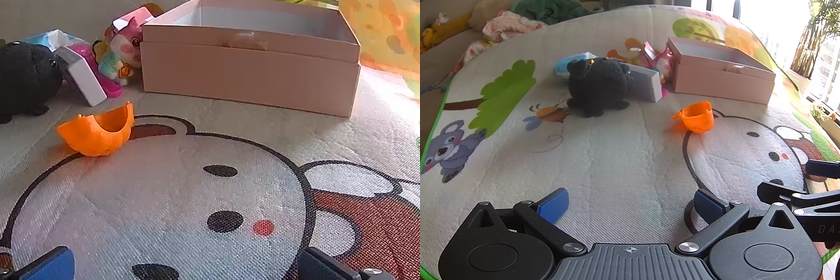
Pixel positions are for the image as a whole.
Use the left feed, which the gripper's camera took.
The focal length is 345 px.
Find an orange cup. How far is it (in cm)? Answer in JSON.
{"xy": [97, 131], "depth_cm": 22.3}
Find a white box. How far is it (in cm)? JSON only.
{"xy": [84, 76], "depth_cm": 29.5}
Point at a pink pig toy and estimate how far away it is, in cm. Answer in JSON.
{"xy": [123, 49], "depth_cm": 32.1}
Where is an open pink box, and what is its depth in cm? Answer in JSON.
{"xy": [249, 65], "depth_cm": 28.7}
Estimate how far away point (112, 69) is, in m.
0.329
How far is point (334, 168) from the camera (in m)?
0.223
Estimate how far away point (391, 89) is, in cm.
37.8
